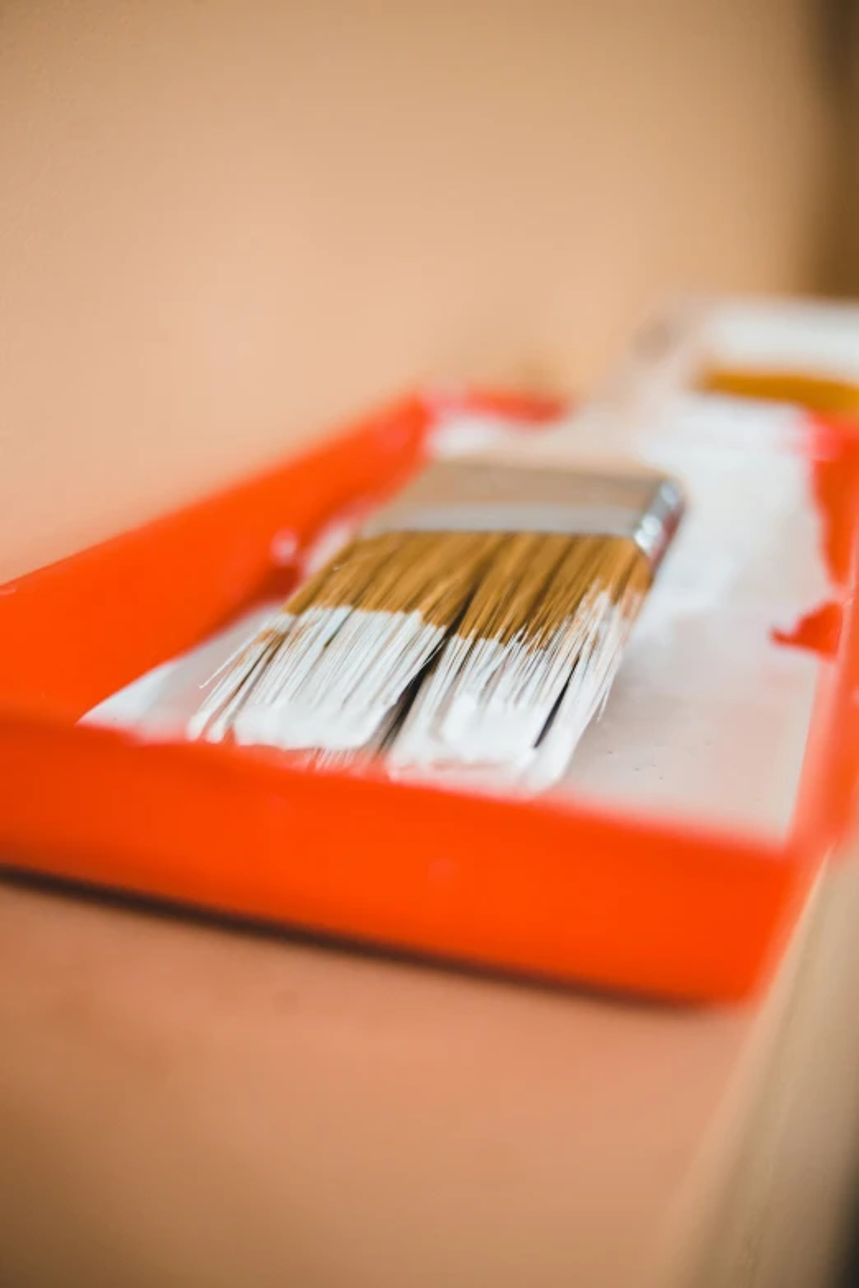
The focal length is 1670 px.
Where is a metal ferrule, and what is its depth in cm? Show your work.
Position in the image: (538, 504)
Edge pixels: (371, 520), (683, 507)
Apparent span = √((683 - 371)² + (520 - 507)²) = 312 px
Actual span ≈ 7.4 cm
Depth = focal length × actual span / apparent span = 1670 × 7.4 / 312 = 39.6 cm
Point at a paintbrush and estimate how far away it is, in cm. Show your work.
Position in the image: (461, 620)
Edge pixels: (195, 734), (678, 507)
Apparent span = √((678 - 195)² + (734 - 507)²) = 534 px
Actual span ≈ 10.8 cm
Depth = focal length × actual span / apparent span = 1670 × 10.8 / 534 = 33.8 cm
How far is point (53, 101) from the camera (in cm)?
35.0
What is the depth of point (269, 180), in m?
0.432
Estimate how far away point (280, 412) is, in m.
0.463
